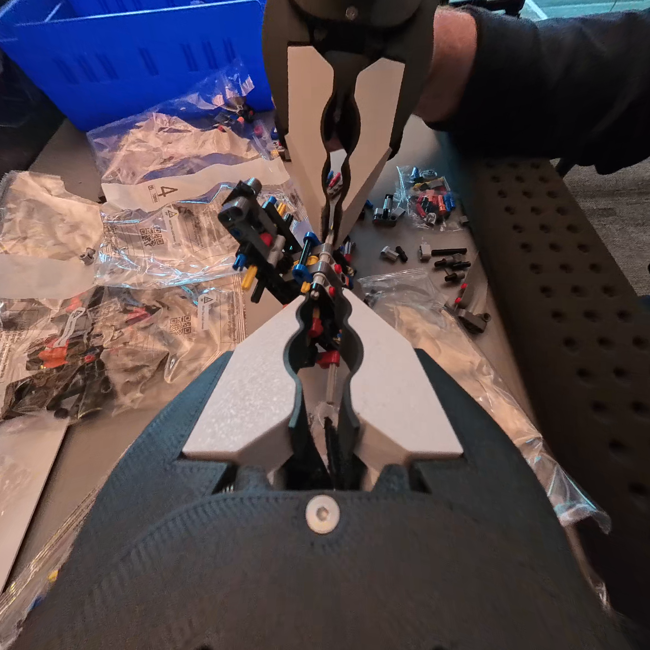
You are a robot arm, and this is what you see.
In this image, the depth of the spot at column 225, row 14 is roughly two hundred eighty-three millimetres.
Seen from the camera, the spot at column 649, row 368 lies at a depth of one hundred seventy-seven millimetres.
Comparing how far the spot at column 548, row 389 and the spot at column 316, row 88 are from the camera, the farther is the spot at column 548, row 389.
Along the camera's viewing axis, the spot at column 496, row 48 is two hundred thirteen millimetres out.
